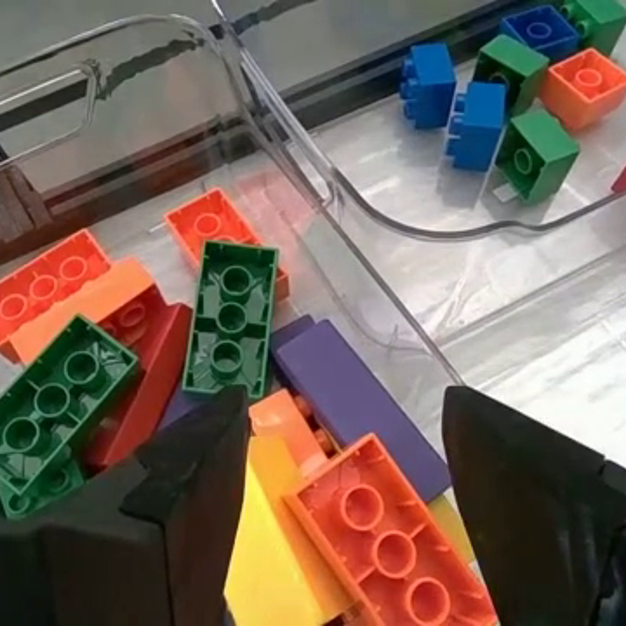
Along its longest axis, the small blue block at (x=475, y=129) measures 4.4 cm.
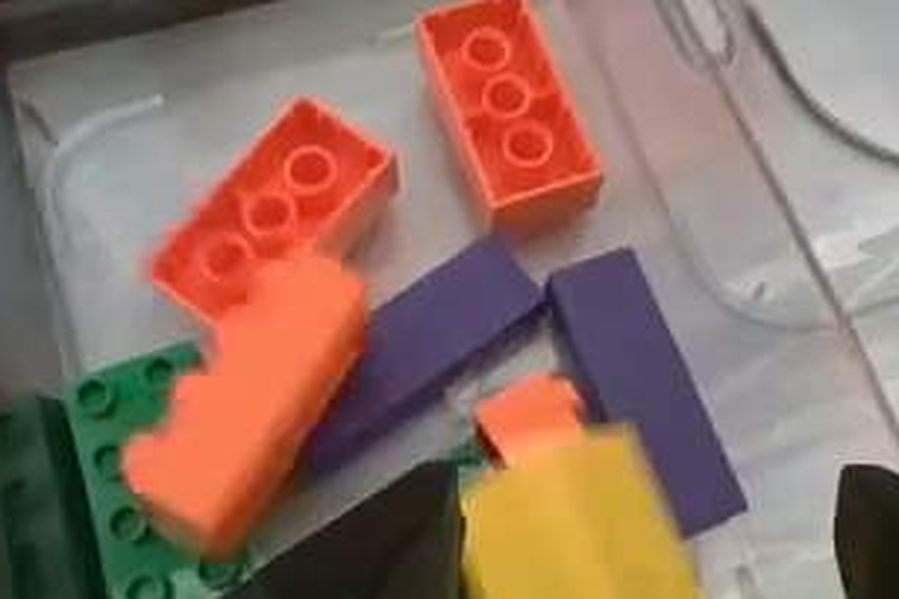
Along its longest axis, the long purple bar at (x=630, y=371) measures 7.3 cm.
